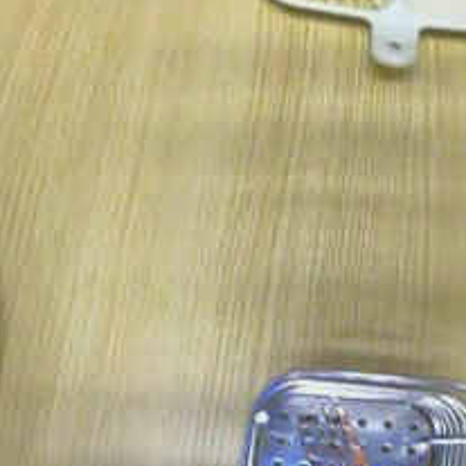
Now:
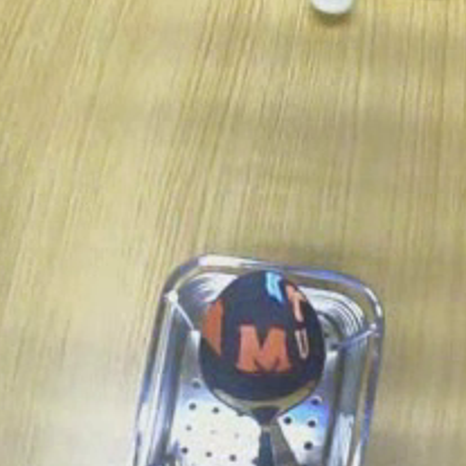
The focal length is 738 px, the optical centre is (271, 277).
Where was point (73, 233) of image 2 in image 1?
[125, 321]
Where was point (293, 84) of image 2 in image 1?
[356, 147]
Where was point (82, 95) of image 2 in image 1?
[123, 165]
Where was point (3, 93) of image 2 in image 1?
[34, 164]
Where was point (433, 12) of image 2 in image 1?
out of view
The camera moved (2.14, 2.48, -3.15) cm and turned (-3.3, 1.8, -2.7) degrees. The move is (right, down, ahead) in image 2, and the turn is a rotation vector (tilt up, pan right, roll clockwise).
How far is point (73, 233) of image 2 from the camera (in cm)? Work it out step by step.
Same point in image 1: (125, 321)
Lens distortion: too large to triangulate
Estimated depth ≈ 34.0 cm
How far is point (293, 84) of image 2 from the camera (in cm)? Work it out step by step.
Same point in image 1: (356, 147)
Lens distortion: too large to triangulate
Estimated depth ≈ 35.8 cm
